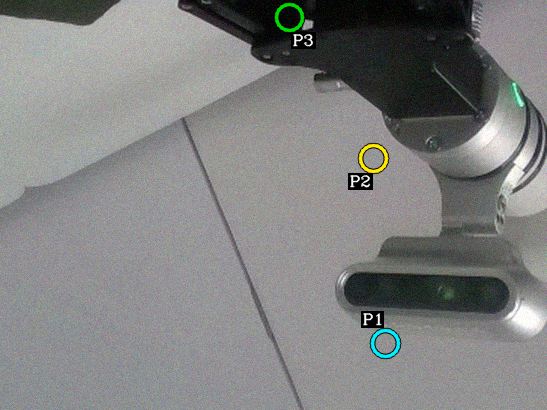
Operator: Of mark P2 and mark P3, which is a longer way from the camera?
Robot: Mark P2
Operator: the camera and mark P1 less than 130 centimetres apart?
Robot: Yes
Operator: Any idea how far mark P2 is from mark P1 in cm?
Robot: 17.0 centimetres
